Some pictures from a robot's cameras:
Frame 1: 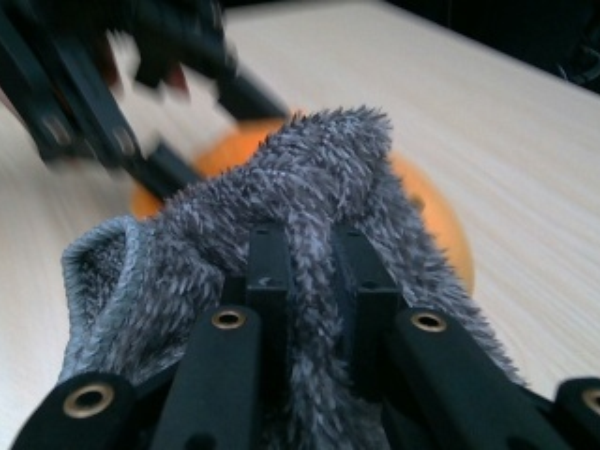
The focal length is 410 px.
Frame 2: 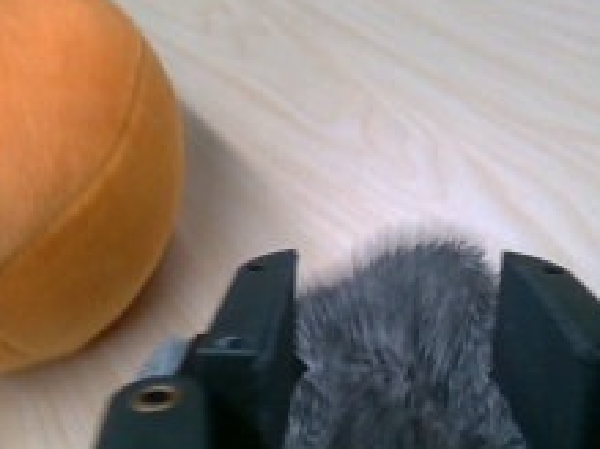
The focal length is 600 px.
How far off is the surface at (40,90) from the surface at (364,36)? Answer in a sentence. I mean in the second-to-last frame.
Between the surface at (364,36) and the surface at (40,90), the distance is 48.1 centimeters.
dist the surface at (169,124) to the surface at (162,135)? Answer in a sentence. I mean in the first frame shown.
Between the surface at (169,124) and the surface at (162,135), the distance is 1.9 centimeters.
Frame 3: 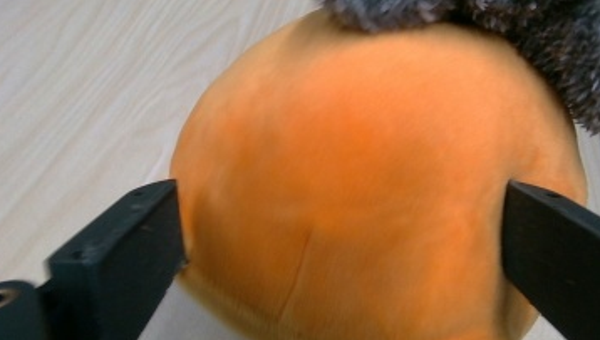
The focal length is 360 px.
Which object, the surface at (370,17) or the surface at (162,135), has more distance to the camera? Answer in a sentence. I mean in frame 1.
Of the two, the surface at (370,17) and the surface at (162,135), the farther is the surface at (370,17).
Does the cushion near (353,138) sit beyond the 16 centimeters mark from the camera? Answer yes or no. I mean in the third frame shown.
no
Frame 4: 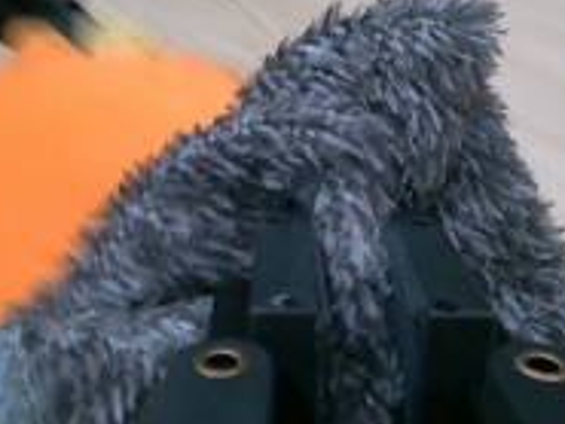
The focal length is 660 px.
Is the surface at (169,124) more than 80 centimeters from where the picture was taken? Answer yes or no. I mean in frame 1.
no
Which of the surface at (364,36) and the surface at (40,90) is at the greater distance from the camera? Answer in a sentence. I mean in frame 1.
Of the surface at (364,36) and the surface at (40,90), the one with the larger depth is the surface at (364,36).
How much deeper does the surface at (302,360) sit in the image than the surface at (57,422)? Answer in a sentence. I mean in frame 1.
Behind the surface at (57,422), at a greater camera distance, sits the surface at (302,360), by 3.0 centimeters.
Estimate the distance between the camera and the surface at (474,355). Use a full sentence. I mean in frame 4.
The distance between the camera and the surface at (474,355) comes out to 7.3 centimeters.
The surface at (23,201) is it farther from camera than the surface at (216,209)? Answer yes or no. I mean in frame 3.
yes
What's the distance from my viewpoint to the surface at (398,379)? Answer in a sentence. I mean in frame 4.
The surface at (398,379) lies at roughly 8.2 centimeters from the camera.
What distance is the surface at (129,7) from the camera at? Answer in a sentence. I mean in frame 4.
The surface at (129,7) lies at roughly 43.1 centimeters from the camera.
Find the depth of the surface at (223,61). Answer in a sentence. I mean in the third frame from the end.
Seen from the camera, the surface at (223,61) lies at a depth of 30.8 centimeters.
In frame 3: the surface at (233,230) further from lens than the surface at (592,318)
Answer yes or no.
yes
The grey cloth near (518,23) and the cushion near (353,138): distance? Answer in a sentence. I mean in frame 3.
Between the grey cloth near (518,23) and the cushion near (353,138), the distance is 5.6 centimeters.
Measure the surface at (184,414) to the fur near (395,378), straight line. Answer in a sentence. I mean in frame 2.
The Euclidean distance from the surface at (184,414) to the fur near (395,378) measures 7.8 centimeters.
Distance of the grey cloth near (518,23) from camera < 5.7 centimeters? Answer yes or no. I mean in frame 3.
no
